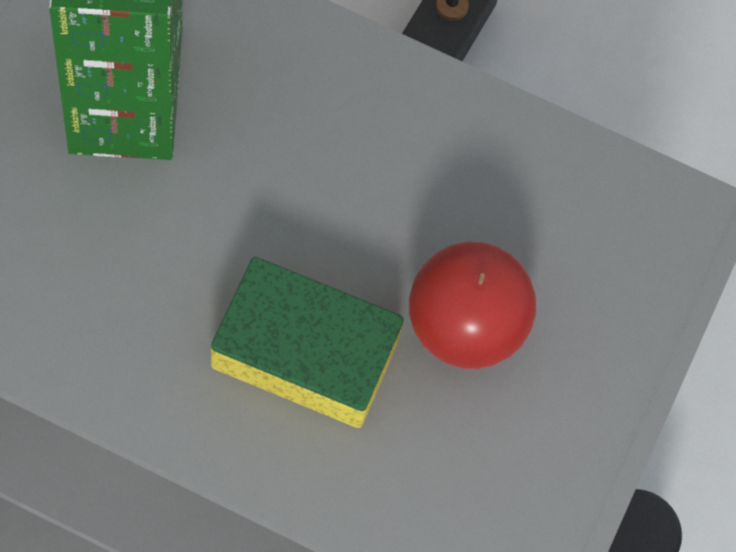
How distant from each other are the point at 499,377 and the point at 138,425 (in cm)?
20.4

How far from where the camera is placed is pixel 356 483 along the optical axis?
1084mm

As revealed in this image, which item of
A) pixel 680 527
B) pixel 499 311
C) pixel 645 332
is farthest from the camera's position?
pixel 680 527

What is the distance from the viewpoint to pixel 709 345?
5.407 feet

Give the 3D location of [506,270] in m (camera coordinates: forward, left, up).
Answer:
(1.074, -0.075, 0.003)

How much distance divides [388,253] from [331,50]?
0.14 meters

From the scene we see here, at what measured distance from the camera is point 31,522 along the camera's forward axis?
5.021 feet

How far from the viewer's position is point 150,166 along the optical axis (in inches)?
45.24

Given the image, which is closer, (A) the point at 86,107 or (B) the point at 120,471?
(A) the point at 86,107

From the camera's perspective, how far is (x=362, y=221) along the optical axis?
45.13 inches

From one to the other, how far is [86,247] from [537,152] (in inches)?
10.70

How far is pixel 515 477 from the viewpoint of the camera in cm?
109.3

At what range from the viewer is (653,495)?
146.6cm

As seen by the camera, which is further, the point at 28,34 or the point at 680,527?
the point at 680,527

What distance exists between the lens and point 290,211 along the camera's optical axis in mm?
1145

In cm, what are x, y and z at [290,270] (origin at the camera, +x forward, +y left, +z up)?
(113.1, 4.4, 0.3)

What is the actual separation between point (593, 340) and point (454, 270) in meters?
0.11
